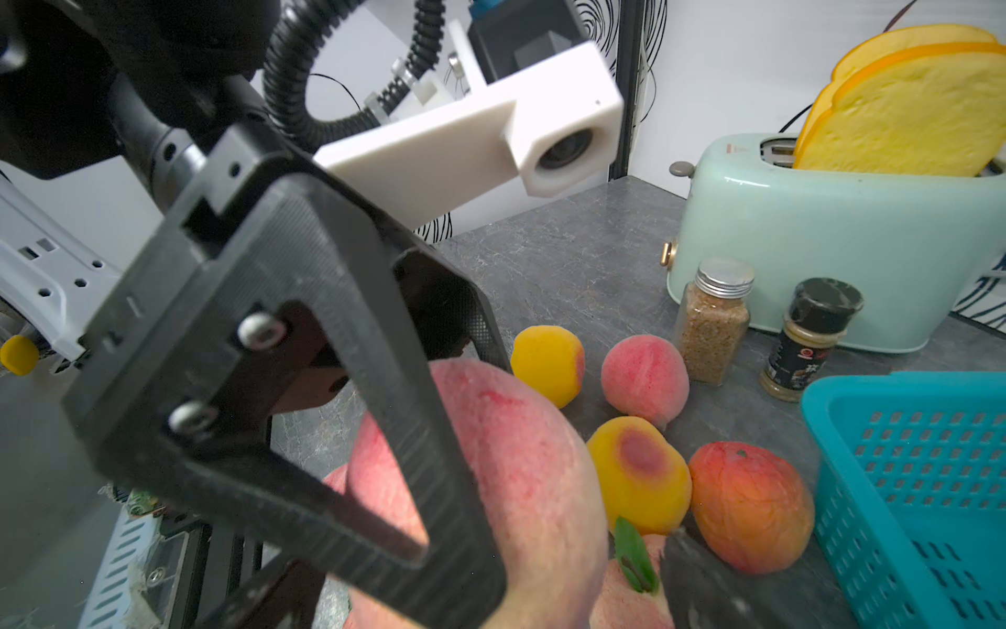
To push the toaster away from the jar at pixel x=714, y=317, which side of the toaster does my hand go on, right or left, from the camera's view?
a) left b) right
a
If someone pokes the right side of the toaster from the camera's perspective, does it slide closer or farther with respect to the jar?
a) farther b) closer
b
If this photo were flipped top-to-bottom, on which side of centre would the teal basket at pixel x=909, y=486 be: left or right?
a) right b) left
a
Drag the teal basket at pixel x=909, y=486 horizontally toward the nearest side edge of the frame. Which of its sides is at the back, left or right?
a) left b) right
a
